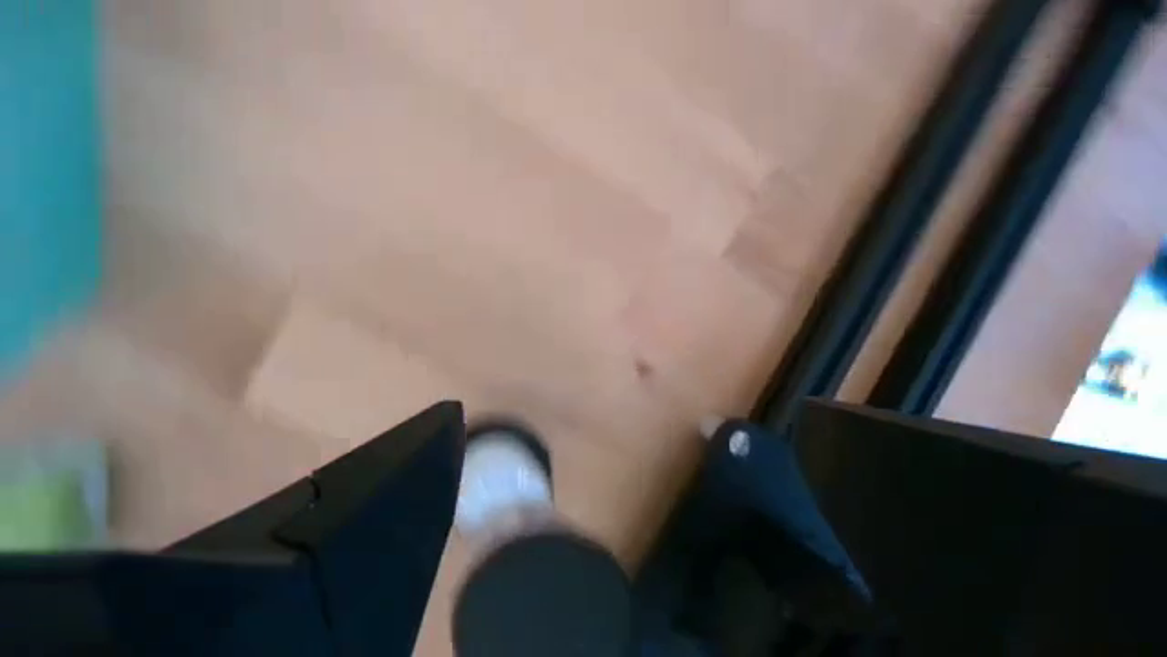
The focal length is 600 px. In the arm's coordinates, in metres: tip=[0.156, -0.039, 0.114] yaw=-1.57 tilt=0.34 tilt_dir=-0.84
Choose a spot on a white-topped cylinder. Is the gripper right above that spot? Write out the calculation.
White-topped cylinder: pixel (506, 484)
Going straight down, the gripper lands at: (524, 329)
Gap right in the image ≈ -0.012 m
Gap up in the image ≈ -0.048 m
Image right, in the arm's axes = (cos(yaw), sin(yaw)) = (cos(-1.57), sin(-1.57)) = (0.001, -1.000)
Image up, in the arm's axes = (-sin(yaw), cos(yaw)) = (1.000, 0.001)
Move = gap right × image right + gap up × image up = -0.012 × (0.001, -1.000) + (-0.048) × (1.000, 0.001) = (-0.048, 0.012) m
Target = tip + move = (0.156, -0.039) + (-0.048, 0.012) = (0.108, -0.027) m
Length of the move = √((-0.048)² + 0.012²) = 0.049 m
Lined up (within 0.02 m)? 0.049 ≥ 0.02, so no
